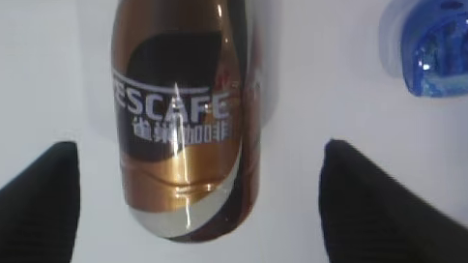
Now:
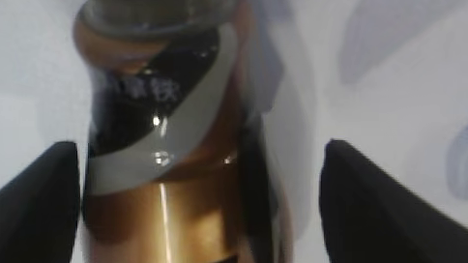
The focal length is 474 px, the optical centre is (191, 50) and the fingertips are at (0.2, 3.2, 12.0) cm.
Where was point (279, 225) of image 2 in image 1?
[252, 29]
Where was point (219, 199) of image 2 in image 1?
out of view
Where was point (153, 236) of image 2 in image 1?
[168, 9]
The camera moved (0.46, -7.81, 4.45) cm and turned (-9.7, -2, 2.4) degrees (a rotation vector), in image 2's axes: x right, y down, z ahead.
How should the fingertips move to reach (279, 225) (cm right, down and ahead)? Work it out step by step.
Match in image 1: (252, 29)
Lens distortion: small
Without the rotation = (252, 29) rotated by (9.7, 2, -2.4) degrees = (268, -56)
Parallax in y = -56 − 225 = -281 px
Pixels from centre = -56 − 50 = -106 px
Depth = (focal length × move down − pixels from centre × move ahead) / parallax = (474 × (-7.81) − (-106) × 4.45) / (-281) = (-3701.94 − (-471.7)) / (-281) = -3230.24 / (-281) = 11.5 cm
Right of the camera = (x − centre x) × depth / focal length = (279 − 191) × 11.5 / 474 = 2.1 cm
Down from the camera = (y − centre y) × depth / focal length = (225 − 50) × 11.5 / 474 = 4.2 cm
From the fingertips = (right, down, depth) − fingertips = (2.1, 4.2, 11.5) − (0.2, 3.2, 12.0) = (1.9, 1.0, -0.5) cm
Would closing now pinch that exact spot? yes
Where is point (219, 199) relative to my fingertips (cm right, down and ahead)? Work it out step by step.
Match in image 1: out of view, so can't triangulate
Estimated depth ≈ 10.1 cm
Right of the camera = (x − centre x) × depth / focal length = (219 − 191) × 10.1 / 474 = 0.6 cm
Down from the camera = (y − centre y) × depth / focal length = (199 − 50) × 10.1 / 474 = 3.2 cm
From the fingertips = (right, down, depth) − fingertips = (0.6, 3.2, 10.1) − (0.2, 3.2, 12.0) = (0.4, 0.0, -1.9) cm
Would closing now pinch that exact spot? yes
